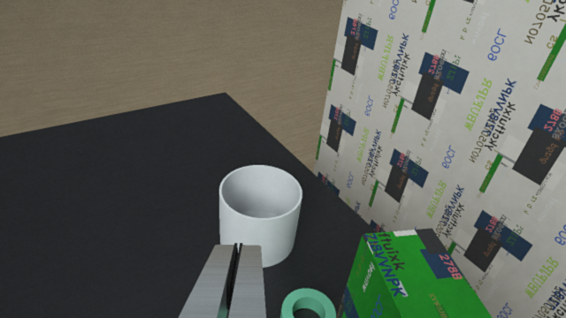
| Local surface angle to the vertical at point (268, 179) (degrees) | 0° |
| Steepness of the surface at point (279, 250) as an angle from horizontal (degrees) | 89° |
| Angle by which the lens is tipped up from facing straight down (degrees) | 54° |
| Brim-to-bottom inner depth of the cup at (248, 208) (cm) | 7 centimetres |
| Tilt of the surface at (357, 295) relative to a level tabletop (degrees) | 90° |
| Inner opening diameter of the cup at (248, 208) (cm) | 9 centimetres |
